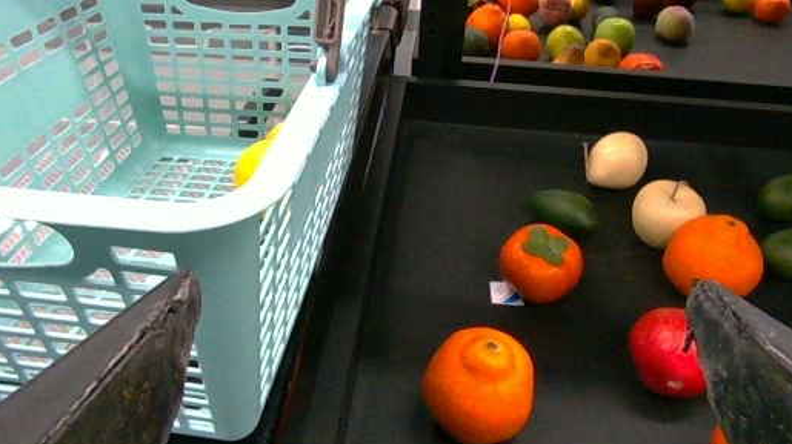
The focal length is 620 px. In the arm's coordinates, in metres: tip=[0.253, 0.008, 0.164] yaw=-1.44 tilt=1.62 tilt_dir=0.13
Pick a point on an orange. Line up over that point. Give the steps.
Orange: at (480, 381)
Spot straight below the gripper: below the image
Error right in the image: about 0.075 m
Error up in the image: about 0.271 m
Image right, in the arm's axes = (cos(yaw), sin(yaw)) = (cos(-1.44), sin(-1.44)) = (0.130, -0.991)
Image up, in the arm's axes = (-sin(yaw), cos(yaw)) = (0.991, 0.130)
Move = error right * image right + error up * image up = 0.075 * (0.130, -0.991) + 0.271 * (0.991, 0.130) = (0.278, -0.039) m
Target = tip + move = (0.253, 0.008) + (0.278, -0.039) = (0.531, -0.031) m
Distance to move = sqrt(0.278^2 + (-0.039)^2) = 0.281 m
Lined up already (within 0.02 m)? 0.281 >= 0.02, so no
